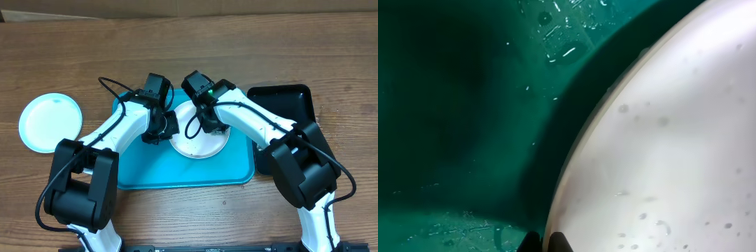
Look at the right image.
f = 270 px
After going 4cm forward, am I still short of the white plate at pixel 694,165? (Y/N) N.
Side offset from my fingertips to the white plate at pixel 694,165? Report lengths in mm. right 62
